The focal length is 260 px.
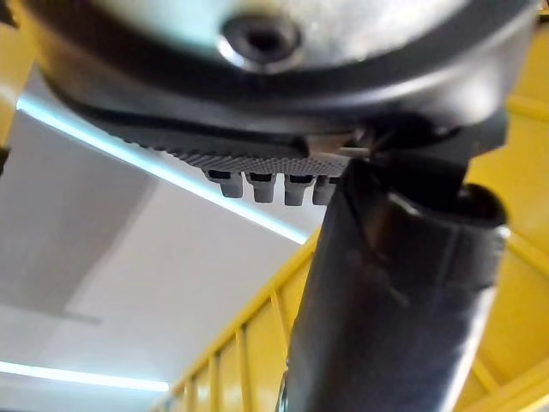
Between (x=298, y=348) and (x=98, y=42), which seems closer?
(x=98, y=42)

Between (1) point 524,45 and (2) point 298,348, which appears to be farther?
(2) point 298,348

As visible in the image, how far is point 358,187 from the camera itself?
5.2 centimetres

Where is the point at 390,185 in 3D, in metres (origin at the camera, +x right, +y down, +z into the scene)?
(0.020, -0.006, 0.049)

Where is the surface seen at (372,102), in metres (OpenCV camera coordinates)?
(0.016, -0.021, 0.045)

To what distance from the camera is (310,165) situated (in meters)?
0.075

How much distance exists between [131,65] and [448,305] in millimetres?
70

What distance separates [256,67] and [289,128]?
0.041 ft

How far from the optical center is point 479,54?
4.0 cm

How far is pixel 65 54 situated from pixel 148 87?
0.047 ft

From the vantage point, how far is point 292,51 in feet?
0.144

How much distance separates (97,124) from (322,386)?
0.261 feet

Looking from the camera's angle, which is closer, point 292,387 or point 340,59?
point 340,59

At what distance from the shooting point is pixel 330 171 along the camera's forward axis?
0.266 ft

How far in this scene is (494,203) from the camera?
0.048 m

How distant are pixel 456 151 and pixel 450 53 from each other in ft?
0.056

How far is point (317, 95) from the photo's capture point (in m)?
0.046

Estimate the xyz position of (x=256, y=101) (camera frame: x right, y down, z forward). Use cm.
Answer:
(-0.5, -2.2, 4.8)

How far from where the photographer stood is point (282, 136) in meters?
0.056

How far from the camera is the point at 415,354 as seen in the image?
0.163ft

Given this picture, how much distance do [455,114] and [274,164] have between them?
4.7 centimetres
